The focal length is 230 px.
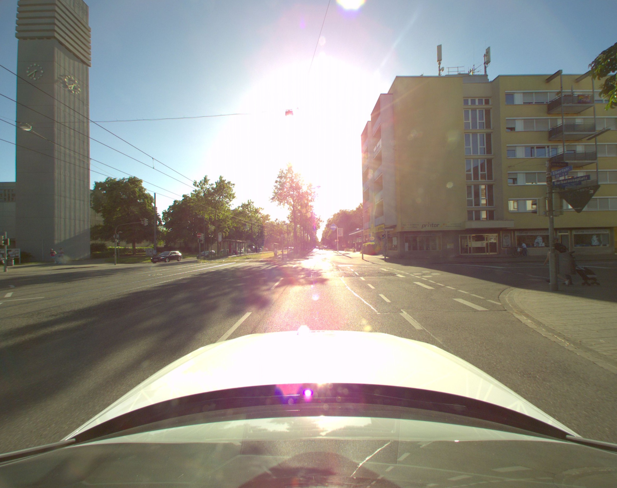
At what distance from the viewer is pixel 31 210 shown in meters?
31.1

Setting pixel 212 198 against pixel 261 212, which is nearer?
pixel 212 198

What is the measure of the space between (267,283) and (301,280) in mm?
1598

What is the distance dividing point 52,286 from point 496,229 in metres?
36.4

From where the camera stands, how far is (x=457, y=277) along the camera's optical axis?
10.3m

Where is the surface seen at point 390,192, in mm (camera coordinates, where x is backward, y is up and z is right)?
(-26624, 5694, 9013)

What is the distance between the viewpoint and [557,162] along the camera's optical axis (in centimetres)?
738

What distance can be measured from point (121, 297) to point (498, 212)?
3368 centimetres

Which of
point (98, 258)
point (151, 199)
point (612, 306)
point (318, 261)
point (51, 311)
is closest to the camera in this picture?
point (612, 306)

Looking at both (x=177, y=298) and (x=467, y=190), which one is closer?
(x=177, y=298)

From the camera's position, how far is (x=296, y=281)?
31.8ft

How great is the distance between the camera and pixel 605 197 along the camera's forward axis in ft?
85.7

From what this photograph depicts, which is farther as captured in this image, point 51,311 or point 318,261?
point 318,261

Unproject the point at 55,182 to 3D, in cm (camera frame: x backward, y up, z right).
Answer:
(-3148, 808, -3512)

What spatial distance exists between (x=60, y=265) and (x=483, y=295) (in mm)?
38466

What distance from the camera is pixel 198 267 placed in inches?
692

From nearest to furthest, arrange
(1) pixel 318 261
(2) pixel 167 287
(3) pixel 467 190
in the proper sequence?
1. (2) pixel 167 287
2. (1) pixel 318 261
3. (3) pixel 467 190

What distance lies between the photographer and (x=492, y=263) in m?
17.2

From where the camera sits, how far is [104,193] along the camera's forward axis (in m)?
45.6

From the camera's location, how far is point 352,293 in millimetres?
7136

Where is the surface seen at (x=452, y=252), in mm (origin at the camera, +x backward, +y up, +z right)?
(-26647, -1110, 16147)

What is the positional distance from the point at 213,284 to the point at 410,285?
24.5 ft

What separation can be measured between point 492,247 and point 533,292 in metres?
25.9
